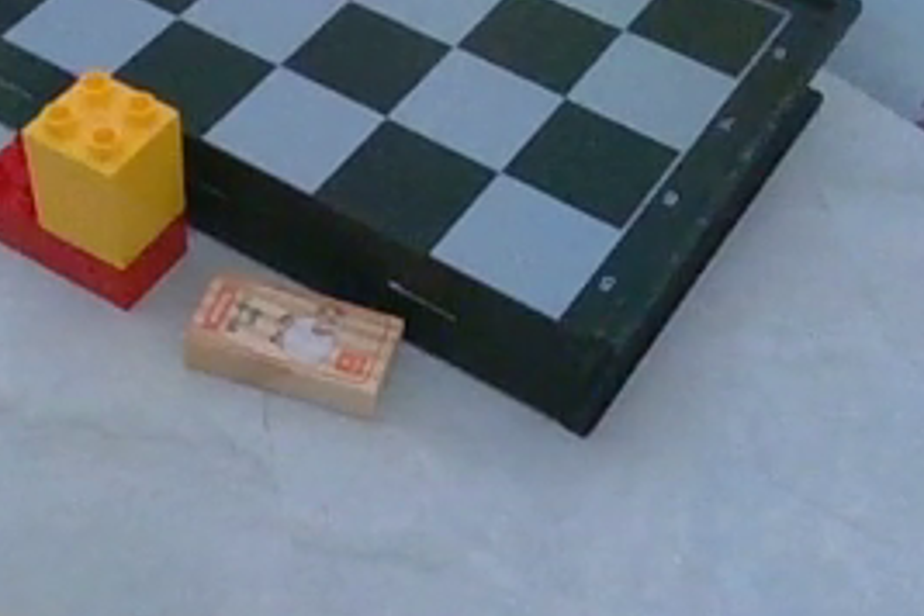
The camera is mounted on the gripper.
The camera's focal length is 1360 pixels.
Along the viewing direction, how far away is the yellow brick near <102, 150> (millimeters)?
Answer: Somewhere near 372 mm.
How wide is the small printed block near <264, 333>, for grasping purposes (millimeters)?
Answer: Best guess: 30 mm.
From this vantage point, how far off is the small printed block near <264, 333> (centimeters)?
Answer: It's about 39.7 cm away.
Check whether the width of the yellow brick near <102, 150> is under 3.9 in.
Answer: yes
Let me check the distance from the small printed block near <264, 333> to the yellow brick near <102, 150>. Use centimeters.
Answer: Roughly 6.9 cm in a straight line.
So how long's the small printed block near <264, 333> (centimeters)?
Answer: Looks like 5.9 cm.
